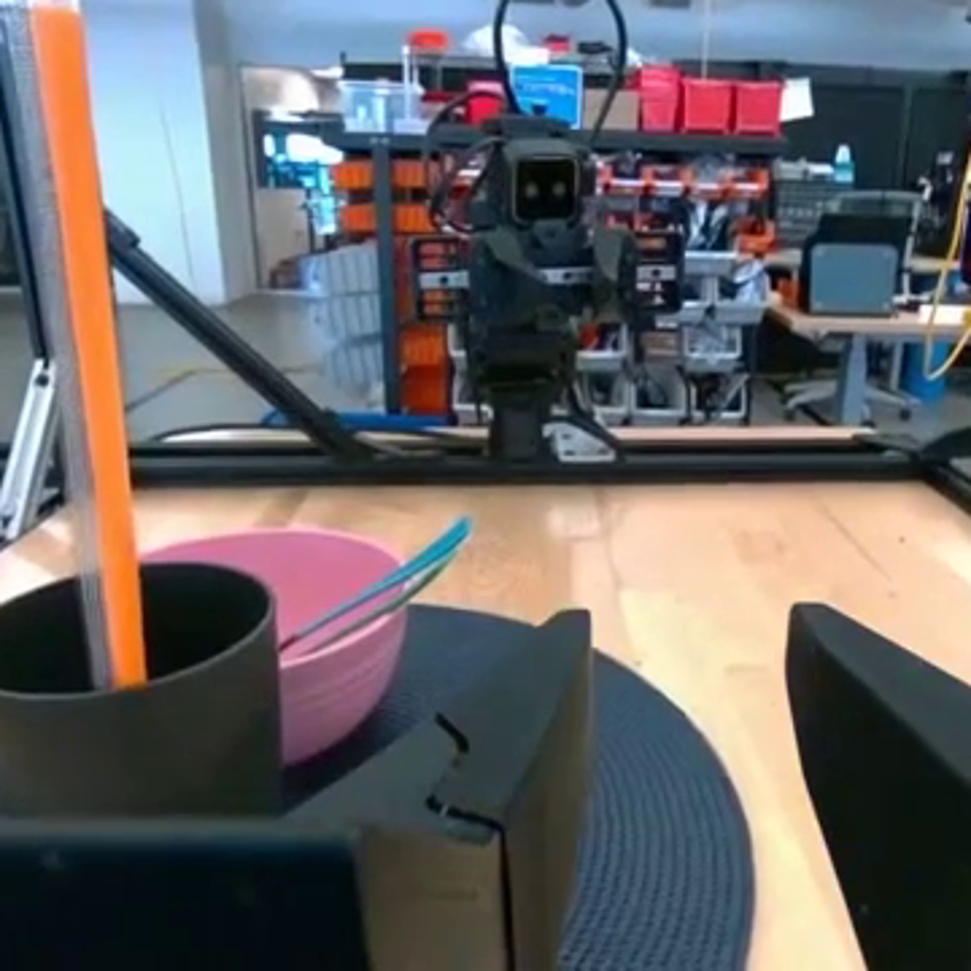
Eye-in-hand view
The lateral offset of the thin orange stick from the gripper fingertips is 11.5 cm left.
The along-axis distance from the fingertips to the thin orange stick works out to 7.4 cm.
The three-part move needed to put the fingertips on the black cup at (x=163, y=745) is 11.7 cm left, 7.5 cm down and 7.8 cm forward.
